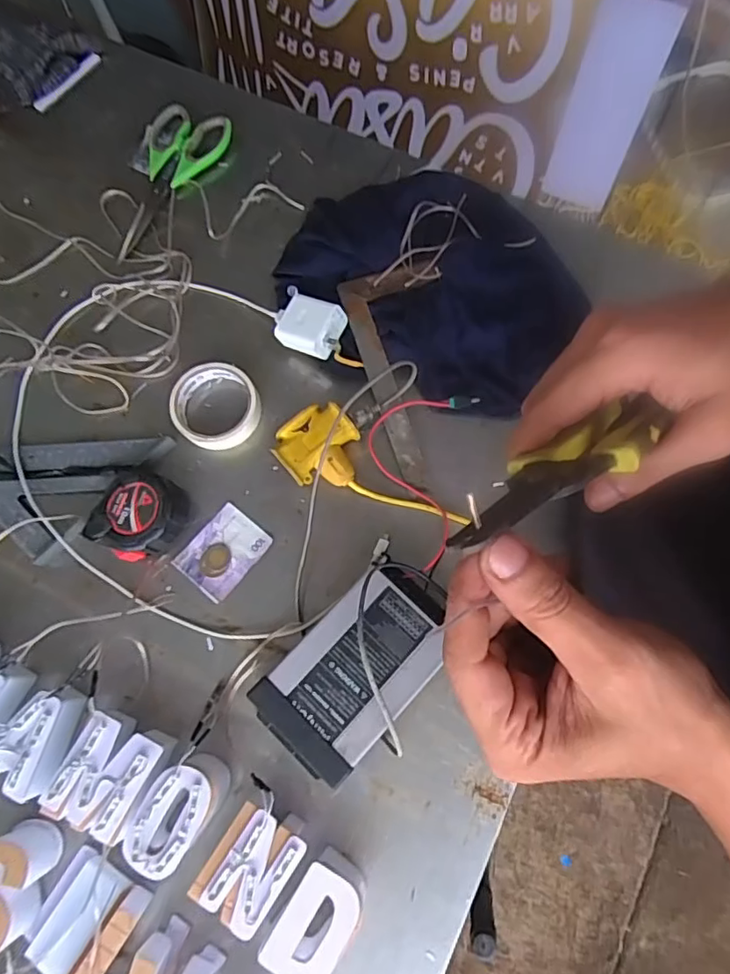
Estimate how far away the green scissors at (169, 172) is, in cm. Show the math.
Edges: (232, 136), (119, 254)
Physical size across the view ≈ 19.7 cm
Size in the image = √((232 - 119)² + (254 - 136)²) = 163 px
Focal length ≈ 560 px
Distance = focal length × physical size / size in the image = 560 × 19.7 / 163 = 67.7 cm
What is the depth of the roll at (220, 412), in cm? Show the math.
Edges: (168, 406), (261, 406)
Physical size across the view ≈ 9.8 cm
Size in the image = 261 - 168 = 93 px
Distance = focal length × physical size / size in the image = 560 × 9.8 / 93 = 59.0 cm
